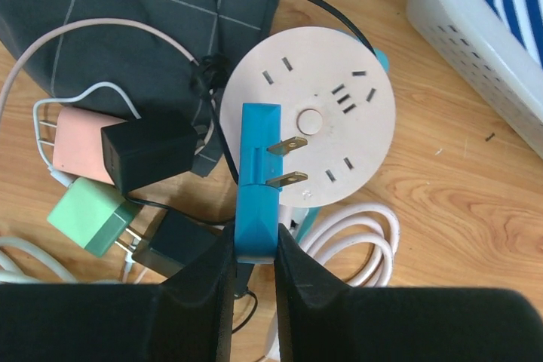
Listing them right to left as the camera sees them, which should I name first, the salmon adapter located at 72,139 or the blue plug?
the blue plug
Someone ordered these by distance from the lens, farthest first: the blue plug, then the green adapter located at 91,215. Is that correct or wrong?
wrong
A guess about which side of the salmon adapter located at 72,139 the blue plug is on turned out correct. Which side was guessed, left or right?
right
If a box is put right beside the green adapter located at 91,215 on its left-hand side in the picture, is it horizontally closer to the round pink socket than the green adapter located at 91,215 is?
no
If a lamp at the camera lit two equally pale objects, which would get more light, the salmon adapter located at 72,139 or the blue plug?
the blue plug
On which side of the green adapter located at 91,215, left or right as the camera sees it, should a brace go so it doesn't tip when the gripper pulls it sideways?
right
